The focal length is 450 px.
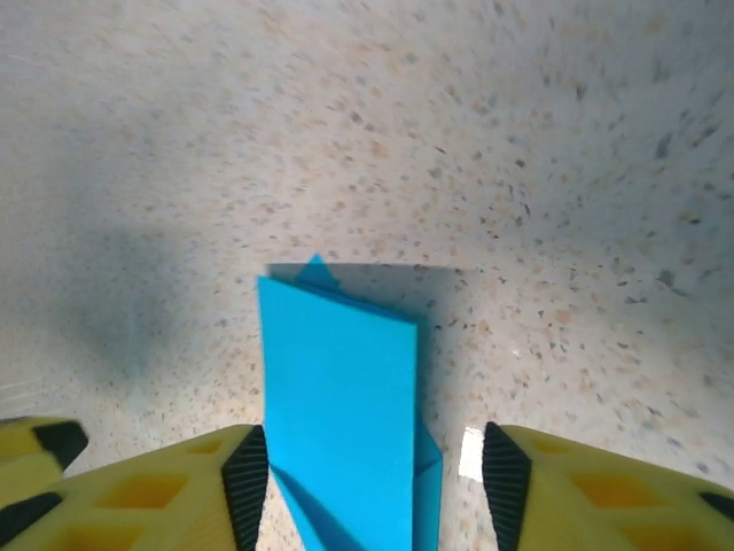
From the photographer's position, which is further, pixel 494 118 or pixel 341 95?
pixel 341 95

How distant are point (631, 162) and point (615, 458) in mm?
76

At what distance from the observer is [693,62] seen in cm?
10.3

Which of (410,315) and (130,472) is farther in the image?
(410,315)

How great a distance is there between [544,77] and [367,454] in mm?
136

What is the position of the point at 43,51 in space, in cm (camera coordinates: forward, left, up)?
(33.8, 24.8, 17.4)

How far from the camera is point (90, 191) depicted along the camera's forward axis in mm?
312

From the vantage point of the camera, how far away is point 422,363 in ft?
0.516

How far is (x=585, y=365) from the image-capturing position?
124 millimetres

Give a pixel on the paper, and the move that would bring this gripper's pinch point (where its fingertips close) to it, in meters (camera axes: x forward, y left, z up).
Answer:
(338, 402), offset (0.078, 0.013, -0.012)

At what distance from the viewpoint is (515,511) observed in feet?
0.243

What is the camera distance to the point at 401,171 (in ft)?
0.507

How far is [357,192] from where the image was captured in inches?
6.58

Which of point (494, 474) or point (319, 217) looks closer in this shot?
point (494, 474)

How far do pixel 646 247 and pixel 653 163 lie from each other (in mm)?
21

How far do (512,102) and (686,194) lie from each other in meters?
0.052

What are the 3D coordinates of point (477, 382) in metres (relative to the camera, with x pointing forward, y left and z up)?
(0.145, -0.035, -0.033)

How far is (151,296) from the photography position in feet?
0.890
